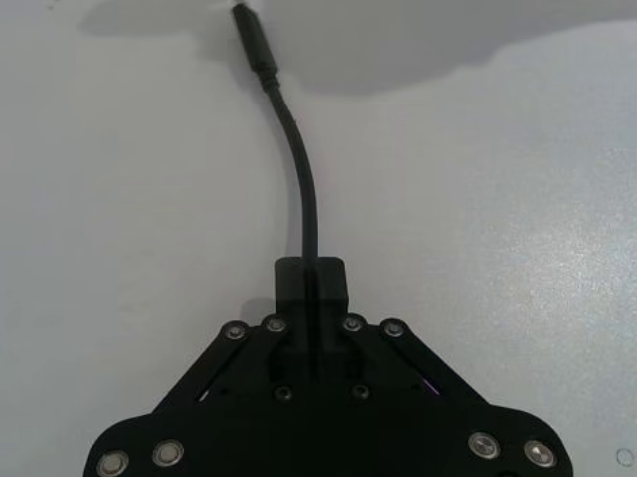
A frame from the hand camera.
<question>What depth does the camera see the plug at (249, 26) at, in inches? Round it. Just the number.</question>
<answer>9</answer>
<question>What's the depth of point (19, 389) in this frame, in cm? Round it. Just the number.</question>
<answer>18</answer>
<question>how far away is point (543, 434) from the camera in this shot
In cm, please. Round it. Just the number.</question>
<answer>11</answer>
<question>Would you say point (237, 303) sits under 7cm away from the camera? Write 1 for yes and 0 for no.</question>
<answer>0</answer>
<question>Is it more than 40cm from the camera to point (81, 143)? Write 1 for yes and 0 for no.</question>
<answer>0</answer>
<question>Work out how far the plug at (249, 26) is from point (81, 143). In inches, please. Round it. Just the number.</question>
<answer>3</answer>
